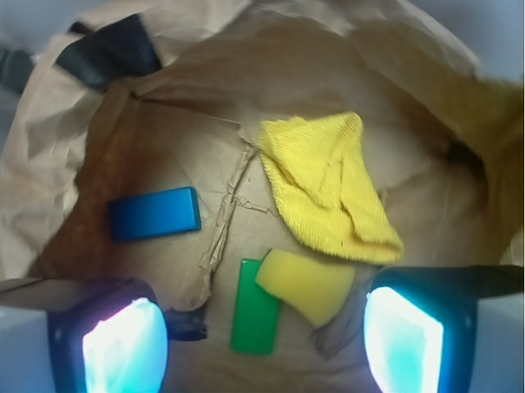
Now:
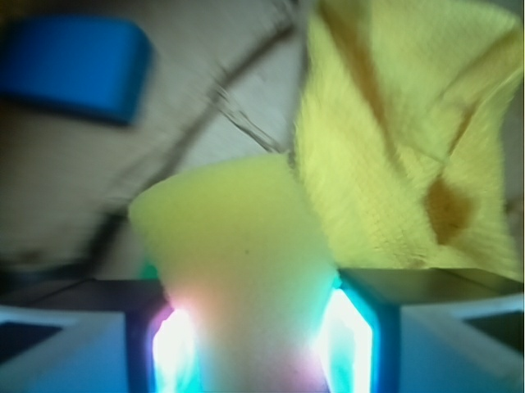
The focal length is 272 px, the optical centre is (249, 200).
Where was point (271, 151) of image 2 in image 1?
[267, 213]
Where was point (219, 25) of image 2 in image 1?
[220, 166]
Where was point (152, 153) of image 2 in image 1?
[216, 237]
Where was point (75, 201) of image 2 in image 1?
[190, 273]
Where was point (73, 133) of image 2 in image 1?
[175, 243]
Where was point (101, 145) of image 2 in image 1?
[191, 243]
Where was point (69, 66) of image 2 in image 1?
[167, 217]
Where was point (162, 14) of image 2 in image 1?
[190, 170]
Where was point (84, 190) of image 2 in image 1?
[193, 266]
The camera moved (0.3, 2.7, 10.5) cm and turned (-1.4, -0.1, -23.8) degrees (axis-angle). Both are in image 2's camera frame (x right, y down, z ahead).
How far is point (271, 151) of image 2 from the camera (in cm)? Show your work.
Match in image 1: (267, 213)
Lens distortion: small
Corrected for the turn = (267, 213) rotated by (1.4, 0.1, 23.8) degrees = (262, 213)
Shift in y = 213 - 151 = 62 px
Pixels from centre = 213 - 200 = 13 px
Depth = (focal length × move down - pixels from centre × move ahead) / shift = (272 × 2.7 - 13 × 10.5) / 62 = (734.4 - 136.5) / 62 = 597.9 / 62 = 9.6 cm
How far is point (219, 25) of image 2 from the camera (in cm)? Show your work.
Match in image 1: (220, 166)
Lens distortion: too large to triangulate
Depth by eye ≈ 9.4 cm
